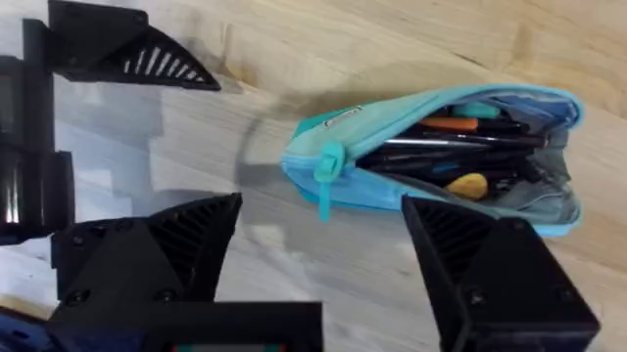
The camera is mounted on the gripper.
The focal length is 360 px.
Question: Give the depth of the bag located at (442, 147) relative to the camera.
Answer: About 30.3 cm.

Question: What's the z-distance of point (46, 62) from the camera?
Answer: About 19.9 cm.

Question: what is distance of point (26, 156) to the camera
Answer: About 19.5 cm.

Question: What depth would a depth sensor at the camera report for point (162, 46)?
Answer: About 24.2 cm.

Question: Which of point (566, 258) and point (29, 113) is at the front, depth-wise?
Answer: Point (29, 113).

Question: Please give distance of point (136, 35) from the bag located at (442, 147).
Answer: About 24.1 cm.

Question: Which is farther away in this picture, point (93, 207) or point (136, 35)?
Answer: Point (93, 207).

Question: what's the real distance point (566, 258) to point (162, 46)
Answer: About 40.5 cm.

